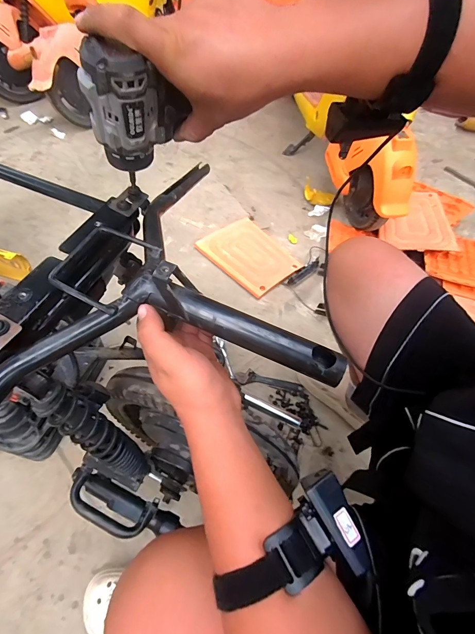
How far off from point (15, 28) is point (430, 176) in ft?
7.207

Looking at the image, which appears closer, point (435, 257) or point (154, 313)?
point (154, 313)

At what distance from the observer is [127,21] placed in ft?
0.691

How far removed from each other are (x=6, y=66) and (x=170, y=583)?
2.217m

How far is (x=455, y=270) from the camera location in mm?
1213

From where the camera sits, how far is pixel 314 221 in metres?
1.370

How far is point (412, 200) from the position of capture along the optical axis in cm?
133.1

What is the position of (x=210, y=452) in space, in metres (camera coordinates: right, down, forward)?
(-0.023, 0.110, 0.275)

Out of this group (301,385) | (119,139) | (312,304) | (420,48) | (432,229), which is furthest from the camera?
(432,229)

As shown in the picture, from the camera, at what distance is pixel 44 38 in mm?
1270

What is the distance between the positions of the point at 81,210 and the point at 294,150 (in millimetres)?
1027

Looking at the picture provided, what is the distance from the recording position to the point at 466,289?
1.192 m

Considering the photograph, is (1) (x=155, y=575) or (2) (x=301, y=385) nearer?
(1) (x=155, y=575)

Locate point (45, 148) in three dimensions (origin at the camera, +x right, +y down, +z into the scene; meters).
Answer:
(-0.922, -0.808, 1.457)

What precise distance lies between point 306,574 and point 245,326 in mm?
184

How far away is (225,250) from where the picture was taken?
1.174m

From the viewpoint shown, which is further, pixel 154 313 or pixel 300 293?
pixel 300 293

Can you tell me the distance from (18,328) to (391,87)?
0.356 metres

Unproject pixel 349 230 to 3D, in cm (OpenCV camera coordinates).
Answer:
(46.1, -36.2, 135.1)

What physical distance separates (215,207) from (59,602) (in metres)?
1.267

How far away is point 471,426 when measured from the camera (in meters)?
0.281

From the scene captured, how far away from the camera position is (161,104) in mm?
271

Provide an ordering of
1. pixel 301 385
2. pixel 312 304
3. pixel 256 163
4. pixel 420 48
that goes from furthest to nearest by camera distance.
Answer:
pixel 256 163 → pixel 312 304 → pixel 301 385 → pixel 420 48
